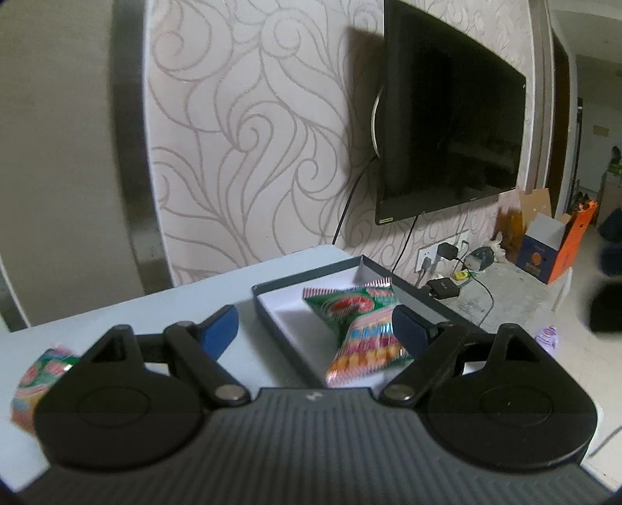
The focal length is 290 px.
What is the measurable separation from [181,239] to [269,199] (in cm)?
19.2

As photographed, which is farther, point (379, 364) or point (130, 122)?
point (130, 122)

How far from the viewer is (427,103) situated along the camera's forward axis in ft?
1.95

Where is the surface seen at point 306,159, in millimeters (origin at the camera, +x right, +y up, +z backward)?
(-19, 167, -584)

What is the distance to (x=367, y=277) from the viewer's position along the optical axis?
403mm

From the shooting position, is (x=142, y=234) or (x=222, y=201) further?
(x=222, y=201)

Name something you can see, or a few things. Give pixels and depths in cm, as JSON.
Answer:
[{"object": "box", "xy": [280, 289], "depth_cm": 35.4}, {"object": "desk", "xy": [175, 307], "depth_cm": 35.4}]

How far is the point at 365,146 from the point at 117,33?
1.864 ft

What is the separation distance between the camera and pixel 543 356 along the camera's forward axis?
6.1cm

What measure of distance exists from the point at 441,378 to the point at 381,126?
1.884ft

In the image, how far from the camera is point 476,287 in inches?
39.53

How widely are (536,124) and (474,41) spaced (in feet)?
3.30

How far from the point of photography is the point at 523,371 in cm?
5.7

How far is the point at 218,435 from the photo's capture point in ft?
0.15

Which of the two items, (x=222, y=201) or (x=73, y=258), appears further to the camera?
(x=222, y=201)

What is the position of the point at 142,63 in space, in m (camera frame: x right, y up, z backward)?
(-0.250, 0.254, -0.302)

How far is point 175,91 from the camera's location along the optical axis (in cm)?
39.6

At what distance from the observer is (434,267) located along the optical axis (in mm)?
1008
